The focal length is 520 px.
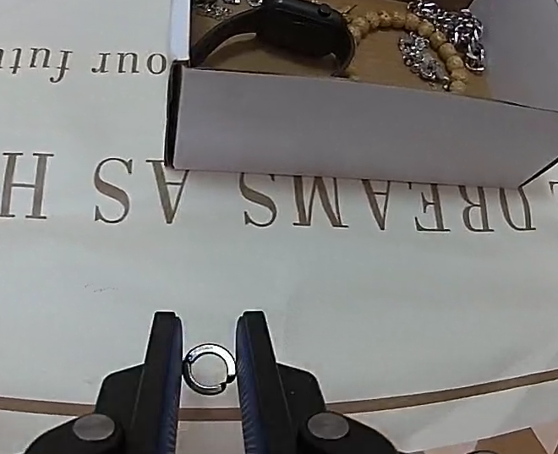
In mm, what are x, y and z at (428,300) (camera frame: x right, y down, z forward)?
(65, 32, 217)

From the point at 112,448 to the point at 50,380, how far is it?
0.11 metres

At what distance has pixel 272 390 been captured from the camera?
0.09 metres

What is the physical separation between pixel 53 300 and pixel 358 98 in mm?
131

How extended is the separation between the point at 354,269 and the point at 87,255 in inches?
4.23

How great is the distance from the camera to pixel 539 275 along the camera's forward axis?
23.7 centimetres

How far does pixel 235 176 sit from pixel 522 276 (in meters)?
0.15

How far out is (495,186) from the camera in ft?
0.81

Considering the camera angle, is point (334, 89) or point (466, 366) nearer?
point (334, 89)

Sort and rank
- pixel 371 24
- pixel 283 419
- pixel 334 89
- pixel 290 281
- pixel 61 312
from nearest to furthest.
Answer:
1. pixel 283 419
2. pixel 334 89
3. pixel 61 312
4. pixel 290 281
5. pixel 371 24

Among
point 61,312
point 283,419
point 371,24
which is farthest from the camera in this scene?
point 371,24

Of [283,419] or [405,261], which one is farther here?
[405,261]

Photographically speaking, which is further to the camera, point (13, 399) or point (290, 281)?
point (290, 281)

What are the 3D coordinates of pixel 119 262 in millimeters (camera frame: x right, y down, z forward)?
(-61, 14, 192)

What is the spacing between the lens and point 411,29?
0.27 m

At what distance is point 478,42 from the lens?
0.27 meters

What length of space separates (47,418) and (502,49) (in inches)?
10.95

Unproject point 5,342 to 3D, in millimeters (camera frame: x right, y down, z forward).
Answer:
(-100, 45, 170)

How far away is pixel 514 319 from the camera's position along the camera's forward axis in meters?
0.23

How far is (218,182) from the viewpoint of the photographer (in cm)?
21.3

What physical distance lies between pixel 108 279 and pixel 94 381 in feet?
0.13

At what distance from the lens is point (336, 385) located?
0.20 metres

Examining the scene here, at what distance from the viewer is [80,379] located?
174 mm
